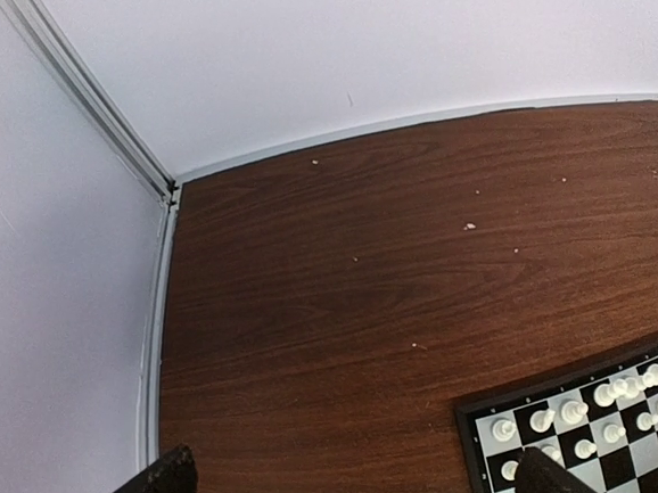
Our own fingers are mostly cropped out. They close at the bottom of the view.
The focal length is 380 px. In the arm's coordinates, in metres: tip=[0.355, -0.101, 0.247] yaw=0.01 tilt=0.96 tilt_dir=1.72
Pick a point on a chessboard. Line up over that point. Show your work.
Chessboard: at (619, 417)
Going straight down, the gripper lands at: (407, 474)
Offset right in the picture ≈ 0.189 m
Offset up in the picture ≈ 0.025 m
Picture right, in the arm's axes = (cos(yaw), sin(yaw)) = (cos(0.01), sin(0.01)) = (1.000, 0.010)
Picture up, in the arm's axes = (-sin(yaw), cos(yaw)) = (-0.010, 1.000)
Move = offset right * picture right + offset up * picture up = 0.189 * (1.000, 0.010) + 0.025 * (-0.010, 1.000) = (0.189, 0.027) m
Target = tip + move = (0.355, -0.101) + (0.189, 0.027) = (0.544, -0.074) m
Length of the move = sqrt(0.189^2 + 0.027^2) = 0.191 m
Lined up before moving (within 0.02 m)? 0.191 >= 0.02, so no
